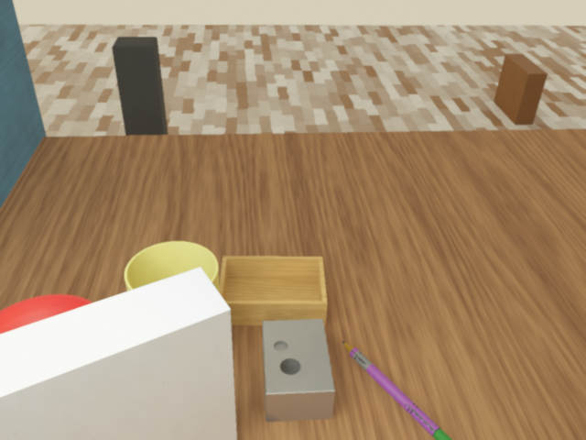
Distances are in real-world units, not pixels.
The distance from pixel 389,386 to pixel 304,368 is 3 inches.
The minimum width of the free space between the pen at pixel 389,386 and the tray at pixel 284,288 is 1 inch.
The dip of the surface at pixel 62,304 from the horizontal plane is 68°.
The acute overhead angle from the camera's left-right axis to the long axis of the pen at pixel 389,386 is 54°.
